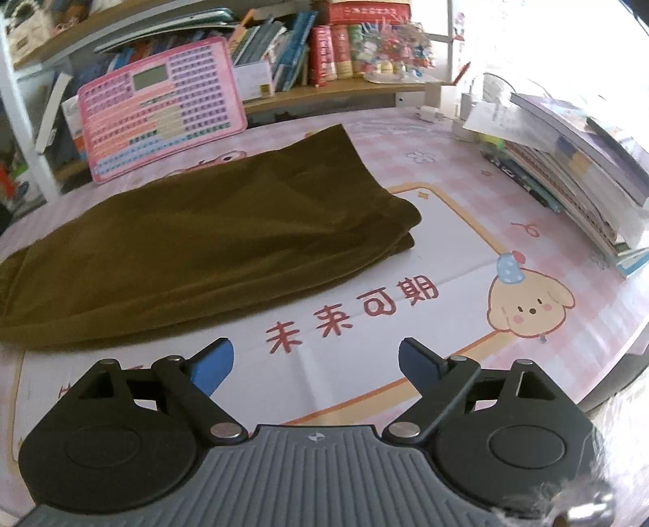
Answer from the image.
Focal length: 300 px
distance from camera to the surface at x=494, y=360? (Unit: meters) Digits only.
0.179
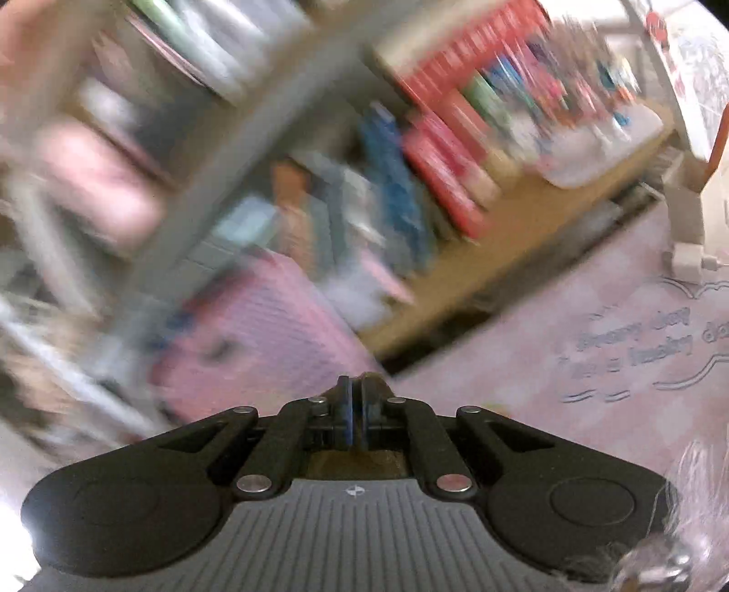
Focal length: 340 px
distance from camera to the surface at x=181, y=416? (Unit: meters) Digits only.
0.482
